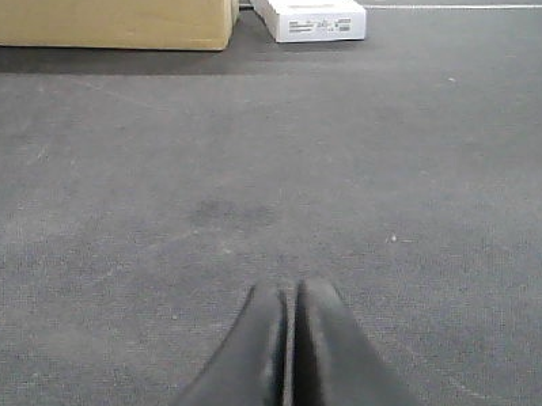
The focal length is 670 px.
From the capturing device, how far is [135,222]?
1.688ft

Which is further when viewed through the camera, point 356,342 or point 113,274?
point 113,274

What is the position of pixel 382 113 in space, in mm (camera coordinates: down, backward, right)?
(-99, -733, 123)

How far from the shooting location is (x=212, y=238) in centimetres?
49.3

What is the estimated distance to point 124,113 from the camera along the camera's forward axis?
28.79 inches

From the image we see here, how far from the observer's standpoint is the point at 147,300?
42.5cm

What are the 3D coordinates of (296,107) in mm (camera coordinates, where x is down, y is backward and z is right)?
(-107, -752, 29)

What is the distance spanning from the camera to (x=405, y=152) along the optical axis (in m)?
0.636

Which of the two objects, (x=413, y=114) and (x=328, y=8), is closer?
(x=413, y=114)

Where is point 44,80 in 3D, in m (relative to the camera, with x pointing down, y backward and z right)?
(-0.152, -0.840, -0.280)

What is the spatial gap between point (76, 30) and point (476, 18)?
690 mm

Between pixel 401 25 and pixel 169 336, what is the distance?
0.883 m

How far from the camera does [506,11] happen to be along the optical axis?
1235 mm

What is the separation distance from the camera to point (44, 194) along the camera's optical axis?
55.6cm

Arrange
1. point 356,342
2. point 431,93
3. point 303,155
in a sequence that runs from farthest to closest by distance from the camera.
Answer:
1. point 431,93
2. point 303,155
3. point 356,342

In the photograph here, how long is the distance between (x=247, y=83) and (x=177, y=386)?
533 mm

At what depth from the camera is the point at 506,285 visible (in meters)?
0.437

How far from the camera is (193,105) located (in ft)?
2.496

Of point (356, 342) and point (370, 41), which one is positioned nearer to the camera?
point (356, 342)

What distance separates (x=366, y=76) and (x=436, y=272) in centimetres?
45.9

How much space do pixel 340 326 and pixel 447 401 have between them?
0.271m

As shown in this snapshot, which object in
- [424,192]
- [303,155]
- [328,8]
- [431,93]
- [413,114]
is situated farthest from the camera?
[328,8]

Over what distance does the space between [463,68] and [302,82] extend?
23.0 centimetres
